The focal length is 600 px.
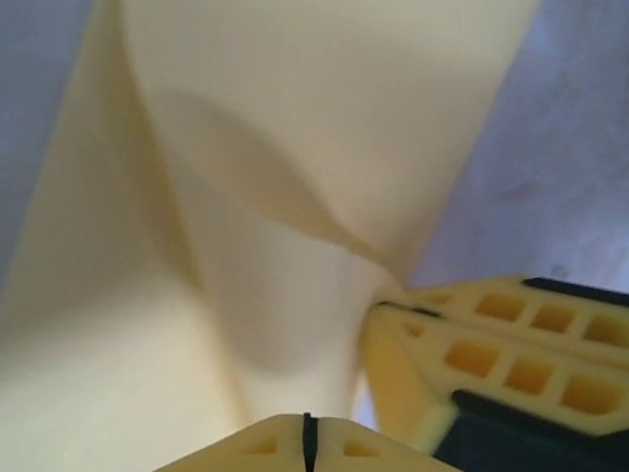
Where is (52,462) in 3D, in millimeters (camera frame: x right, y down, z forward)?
(-48, 42, 109)

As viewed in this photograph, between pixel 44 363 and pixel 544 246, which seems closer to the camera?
pixel 44 363

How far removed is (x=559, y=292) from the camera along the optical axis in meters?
0.143

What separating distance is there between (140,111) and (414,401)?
7.6 cm

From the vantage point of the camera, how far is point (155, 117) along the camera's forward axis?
0.322 ft

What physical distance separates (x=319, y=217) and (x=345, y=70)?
3.1cm

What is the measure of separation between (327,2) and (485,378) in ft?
0.261

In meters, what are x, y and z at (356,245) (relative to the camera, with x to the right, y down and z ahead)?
(0.010, 0.002, 0.139)

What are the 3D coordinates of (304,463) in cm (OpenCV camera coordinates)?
(-0.1, 2.9, 7.5)

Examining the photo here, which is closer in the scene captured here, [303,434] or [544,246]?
[303,434]

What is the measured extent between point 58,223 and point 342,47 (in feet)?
0.205

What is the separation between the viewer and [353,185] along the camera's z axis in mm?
132

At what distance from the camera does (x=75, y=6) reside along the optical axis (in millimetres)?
85

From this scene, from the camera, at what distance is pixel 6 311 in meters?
0.094

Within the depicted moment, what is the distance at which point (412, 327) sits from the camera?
0.138m

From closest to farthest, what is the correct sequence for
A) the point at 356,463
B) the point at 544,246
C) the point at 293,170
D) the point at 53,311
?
1. the point at 356,463
2. the point at 53,311
3. the point at 293,170
4. the point at 544,246

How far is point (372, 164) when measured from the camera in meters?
0.134

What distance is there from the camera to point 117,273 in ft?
0.340

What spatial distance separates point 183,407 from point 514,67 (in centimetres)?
11.6

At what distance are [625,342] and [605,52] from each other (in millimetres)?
95

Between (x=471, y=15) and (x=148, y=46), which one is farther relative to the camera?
(x=471, y=15)

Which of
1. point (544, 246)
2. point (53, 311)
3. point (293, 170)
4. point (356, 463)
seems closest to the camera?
point (356, 463)

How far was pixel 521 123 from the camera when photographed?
0.164 meters
